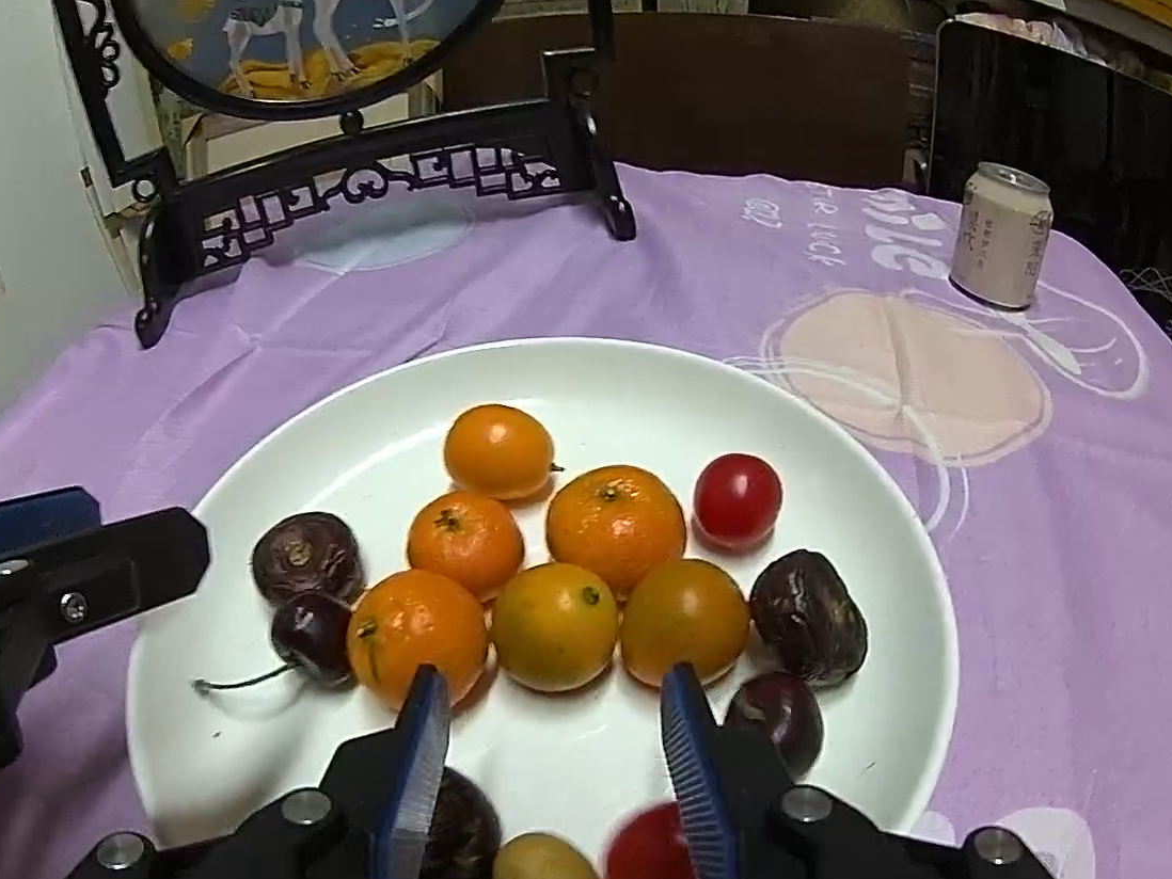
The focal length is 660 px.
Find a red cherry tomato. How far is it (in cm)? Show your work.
Location: (738, 500)
Edge pixels: (738, 453), (738, 555)
Apparent size = 555 − 453 = 102 px
Physical size ≈ 3.4 cm
Depth = focal length × physical size / apparent size = 660 × 3.4 / 102 = 22.0 cm
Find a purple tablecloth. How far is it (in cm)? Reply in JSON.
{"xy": [1104, 568], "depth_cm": 19.8}
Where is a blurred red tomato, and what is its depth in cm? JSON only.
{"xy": [650, 861], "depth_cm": 12.5}
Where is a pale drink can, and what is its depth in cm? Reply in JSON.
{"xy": [1002, 237], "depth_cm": 32.0}
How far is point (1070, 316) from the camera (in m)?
0.336
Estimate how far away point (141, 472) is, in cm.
29.0
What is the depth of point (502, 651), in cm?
18.0
